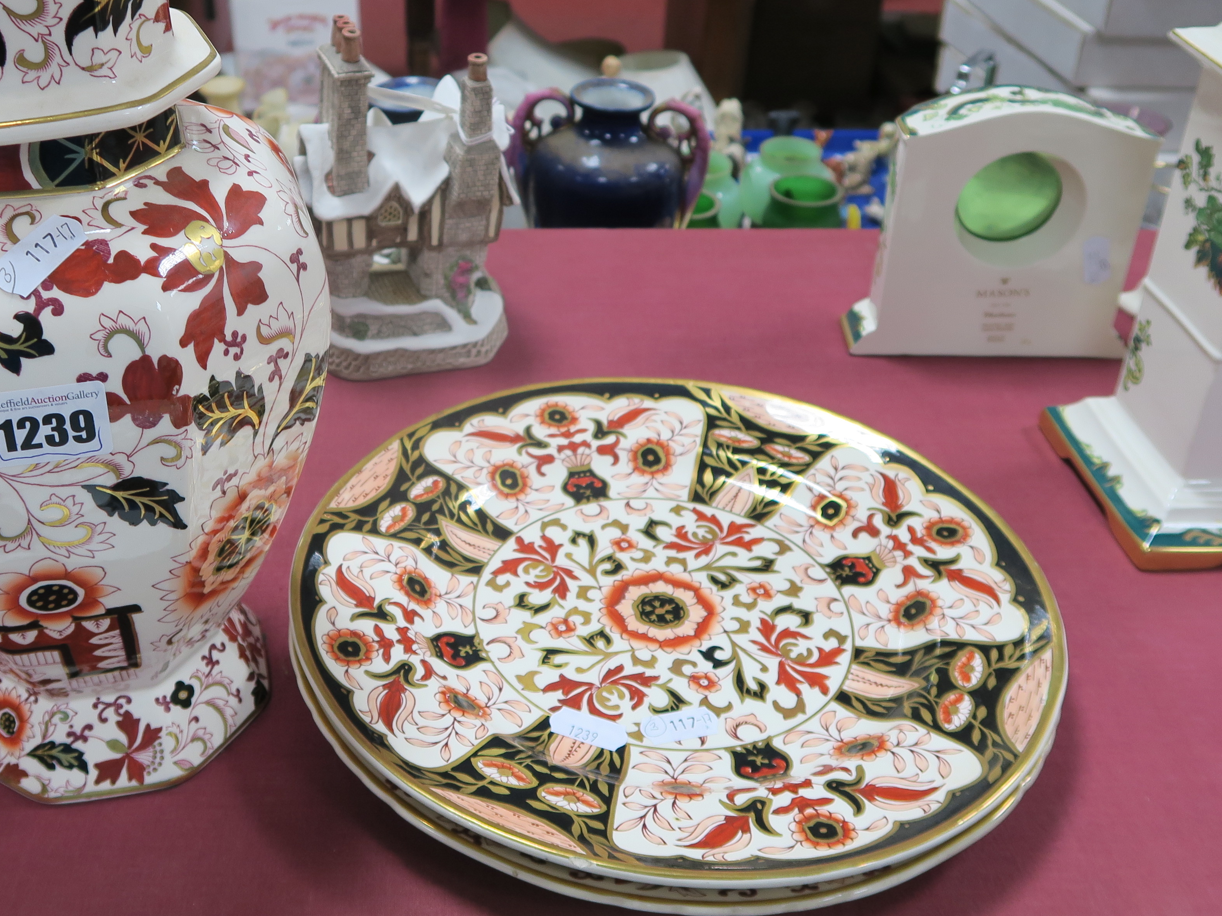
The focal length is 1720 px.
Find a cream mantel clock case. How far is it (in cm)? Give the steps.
Pixel: (1005, 227)
Edges: (878, 354), (1116, 112)
Size in pixels = sqrt((1116 - 878)^2 + (354 - 112)^2) = 339 px
Physical size ≈ 16.4 cm
Depth = focal length * physical size / size in pixels = 1720 * 16.4 / 339 = 83.2 cm
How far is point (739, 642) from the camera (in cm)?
64.3
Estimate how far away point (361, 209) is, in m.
0.798
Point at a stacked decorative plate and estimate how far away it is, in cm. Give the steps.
Pixel: (679, 648)
Edges: (297, 591), (1054, 699)
Size in pixels = sqrt((1054 - 297)^2 + (699 - 591)^2) = 765 px
Physical size ≈ 28.1 cm
Depth = focal length * physical size / size in pixels = 1720 * 28.1 / 765 = 63.2 cm
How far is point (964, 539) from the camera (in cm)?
66.5
